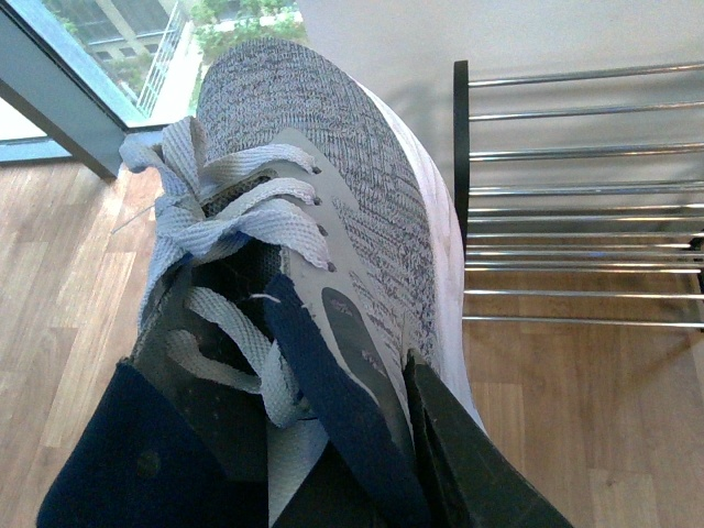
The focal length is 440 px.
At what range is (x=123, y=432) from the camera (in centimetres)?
6.7

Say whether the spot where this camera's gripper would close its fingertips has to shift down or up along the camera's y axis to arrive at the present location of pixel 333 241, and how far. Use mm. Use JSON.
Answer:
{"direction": "up", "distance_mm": 27}

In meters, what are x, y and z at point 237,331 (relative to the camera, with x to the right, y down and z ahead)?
(-0.022, 0.012, 0.085)

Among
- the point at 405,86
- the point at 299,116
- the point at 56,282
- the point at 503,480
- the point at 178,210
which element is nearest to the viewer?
the point at 503,480

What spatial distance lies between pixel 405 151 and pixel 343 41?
1.460ft

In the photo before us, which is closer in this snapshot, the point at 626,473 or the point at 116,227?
the point at 626,473

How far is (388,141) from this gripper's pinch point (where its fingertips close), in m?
0.077

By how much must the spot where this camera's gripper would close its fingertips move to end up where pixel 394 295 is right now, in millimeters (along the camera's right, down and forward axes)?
(2, -15, 10)

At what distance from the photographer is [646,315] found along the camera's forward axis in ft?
2.734

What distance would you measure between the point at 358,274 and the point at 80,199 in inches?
56.46

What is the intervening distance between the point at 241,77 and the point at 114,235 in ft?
3.928

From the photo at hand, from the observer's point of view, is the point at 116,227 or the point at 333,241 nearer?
the point at 333,241

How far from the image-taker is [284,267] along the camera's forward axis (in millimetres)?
72

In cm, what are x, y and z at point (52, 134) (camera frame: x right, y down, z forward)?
(-74.4, -33.7, 108.1)

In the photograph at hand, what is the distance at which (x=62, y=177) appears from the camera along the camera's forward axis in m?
1.326

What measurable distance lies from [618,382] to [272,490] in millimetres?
898

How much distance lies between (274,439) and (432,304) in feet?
0.205

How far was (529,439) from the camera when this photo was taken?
2.596 ft

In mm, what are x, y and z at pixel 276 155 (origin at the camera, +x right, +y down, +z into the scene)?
(-18, -27, 105)

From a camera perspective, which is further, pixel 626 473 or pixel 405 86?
pixel 626 473

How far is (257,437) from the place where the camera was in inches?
3.20

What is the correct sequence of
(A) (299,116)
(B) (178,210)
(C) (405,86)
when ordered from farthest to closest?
1. (C) (405,86)
2. (A) (299,116)
3. (B) (178,210)

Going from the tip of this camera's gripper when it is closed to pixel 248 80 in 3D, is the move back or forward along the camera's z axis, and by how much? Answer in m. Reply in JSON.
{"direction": "forward", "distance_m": 0.055}

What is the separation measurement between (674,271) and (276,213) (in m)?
0.980

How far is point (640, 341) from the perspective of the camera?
0.823 meters

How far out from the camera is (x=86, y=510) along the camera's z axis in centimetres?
6.4

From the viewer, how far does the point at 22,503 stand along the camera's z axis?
0.916 meters
